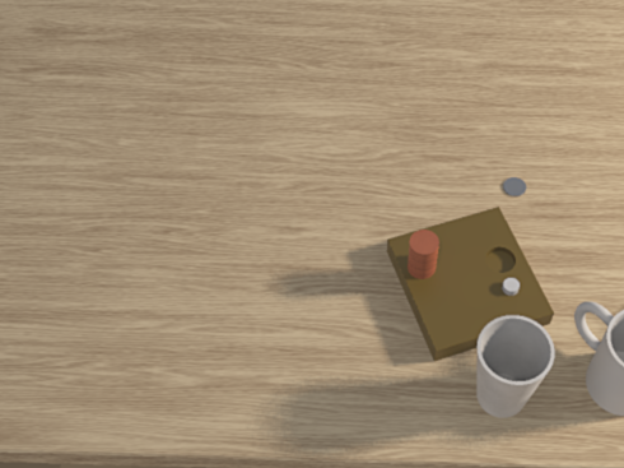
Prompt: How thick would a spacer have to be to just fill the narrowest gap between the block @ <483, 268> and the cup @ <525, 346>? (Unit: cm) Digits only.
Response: 2.7

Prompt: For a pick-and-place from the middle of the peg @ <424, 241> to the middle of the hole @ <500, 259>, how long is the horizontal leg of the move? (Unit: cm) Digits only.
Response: 7.9

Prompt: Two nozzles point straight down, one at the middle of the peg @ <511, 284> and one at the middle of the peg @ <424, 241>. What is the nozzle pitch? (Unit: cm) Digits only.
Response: 8.9

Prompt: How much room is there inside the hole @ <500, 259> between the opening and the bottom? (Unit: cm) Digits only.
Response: 0.8

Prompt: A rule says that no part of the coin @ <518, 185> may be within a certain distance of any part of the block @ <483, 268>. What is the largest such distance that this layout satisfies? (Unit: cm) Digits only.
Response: 3.5

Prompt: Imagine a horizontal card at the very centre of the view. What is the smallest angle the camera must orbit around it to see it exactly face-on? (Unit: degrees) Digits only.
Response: 34

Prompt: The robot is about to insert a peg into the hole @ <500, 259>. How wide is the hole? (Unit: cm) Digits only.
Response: 3.0

